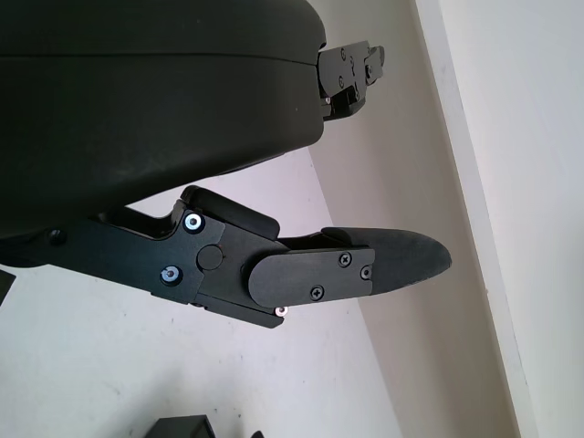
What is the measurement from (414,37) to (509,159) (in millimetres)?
195

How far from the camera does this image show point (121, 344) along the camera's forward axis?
0.641ft

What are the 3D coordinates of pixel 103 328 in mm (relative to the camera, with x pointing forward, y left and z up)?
(189, 100, -60)

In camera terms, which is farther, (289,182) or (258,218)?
(289,182)

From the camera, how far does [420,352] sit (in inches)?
22.01

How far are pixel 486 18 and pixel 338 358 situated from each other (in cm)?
43.9

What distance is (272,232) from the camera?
8.7 centimetres

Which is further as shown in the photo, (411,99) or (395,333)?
(395,333)

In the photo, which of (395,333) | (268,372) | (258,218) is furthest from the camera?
(395,333)

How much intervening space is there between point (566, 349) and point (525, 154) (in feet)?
0.943

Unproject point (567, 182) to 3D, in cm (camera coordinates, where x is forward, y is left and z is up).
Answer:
(45.1, -35.0, 4.2)

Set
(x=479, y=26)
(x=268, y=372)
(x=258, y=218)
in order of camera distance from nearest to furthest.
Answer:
(x=258, y=218)
(x=268, y=372)
(x=479, y=26)

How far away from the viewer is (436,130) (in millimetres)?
457

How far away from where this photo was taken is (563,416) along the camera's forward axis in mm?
523

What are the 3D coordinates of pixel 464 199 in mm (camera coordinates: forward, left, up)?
(453, -219, 21)

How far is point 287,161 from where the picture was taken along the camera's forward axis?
44.4 centimetres

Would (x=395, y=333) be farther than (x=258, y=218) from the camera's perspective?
Yes

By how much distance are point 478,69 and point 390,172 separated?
0.164 metres

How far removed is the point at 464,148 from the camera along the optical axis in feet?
1.402

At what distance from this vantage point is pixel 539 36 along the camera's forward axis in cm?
42.0

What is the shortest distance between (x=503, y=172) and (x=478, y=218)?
2.86 inches

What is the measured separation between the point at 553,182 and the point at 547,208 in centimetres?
3.5

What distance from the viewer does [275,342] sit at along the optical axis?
1.048 feet
